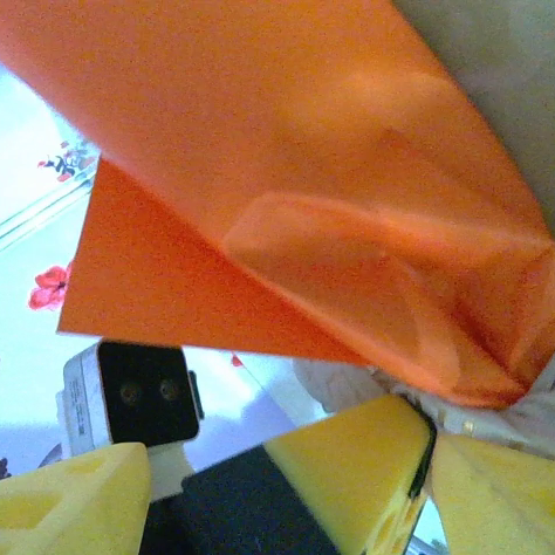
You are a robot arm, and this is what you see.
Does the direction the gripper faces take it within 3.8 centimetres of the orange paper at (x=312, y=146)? no
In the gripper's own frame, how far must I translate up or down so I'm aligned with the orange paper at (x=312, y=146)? up 6.0 centimetres
